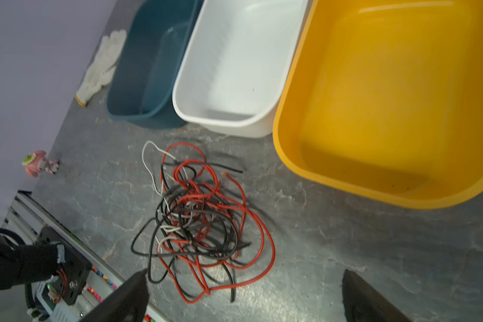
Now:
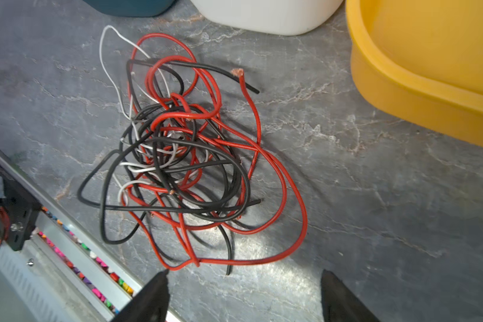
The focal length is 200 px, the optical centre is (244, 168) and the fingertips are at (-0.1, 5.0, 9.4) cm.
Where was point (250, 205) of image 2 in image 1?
[242, 247]
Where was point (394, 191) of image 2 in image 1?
[331, 229]
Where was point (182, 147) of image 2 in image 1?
[196, 212]
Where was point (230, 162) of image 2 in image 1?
[228, 219]
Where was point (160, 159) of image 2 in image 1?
[182, 221]
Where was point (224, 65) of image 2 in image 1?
[221, 156]
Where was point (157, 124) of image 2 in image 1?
[181, 200]
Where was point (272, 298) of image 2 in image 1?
[263, 317]
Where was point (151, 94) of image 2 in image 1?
[176, 180]
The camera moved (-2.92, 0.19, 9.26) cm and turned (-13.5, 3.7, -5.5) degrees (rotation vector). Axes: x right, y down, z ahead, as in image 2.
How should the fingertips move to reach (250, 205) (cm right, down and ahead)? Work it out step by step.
Same point in image 1: (242, 247)
Lens distortion: small
With the camera's turn undone = (242, 247) rotated by (13.5, -3.7, 5.5) degrees = (225, 195)
Disparity in x = 225 - 250 = -25 px
Pixels from centre = 225 - 244 = -19 px
Depth = (focal length * move right - pixels from centre * move ahead) / disparity = (200 * (-2.92) - (-19) * 9.26) / (-25) = (-584 - (-175.94)) / (-25) = -408.06 / (-25) = 16.3 cm
Right of the camera ≈ 0.5 cm
Down from the camera ≈ 2.8 cm
Offset = (right, down, depth) - fingertips = (0.5, 2.8, 16.3) - (-0.1, 5.0, 9.4) = (0.6, -2.2, 6.9) cm
Would closing now pinch that exact spot? no
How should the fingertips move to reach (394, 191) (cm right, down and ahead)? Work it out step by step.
Same point in image 1: (331, 229)
Lens distortion: small
With the camera's turn undone = (331, 229) rotated by (13.5, -3.7, 5.5) degrees = (309, 186)
Disparity in x = 309 - 394 = -85 px
Pixels from centre = 309 - 244 = 65 px
Depth = (focal length * move right - pixels from centre * move ahead) / disparity = (200 * (-2.92) - 65 * 9.26) / (-85) = (-584 - 601.9) / (-85) = -1185.9 / (-85) = 14.0 cm
Right of the camera = (x - centre x) * depth / focal length = (394 - 244) * 14.0 / 200 = 10.5 cm
Down from the camera = (y - centre y) * depth / focal length = (191 - 168) * 14.0 / 200 = 1.6 cm
Offset = (right, down, depth) - fingertips = (10.5, 1.6, 14.0) - (-0.1, 5.0, 9.4) = (10.6, -3.4, 4.6) cm
Would closing now pinch that exact spot? no
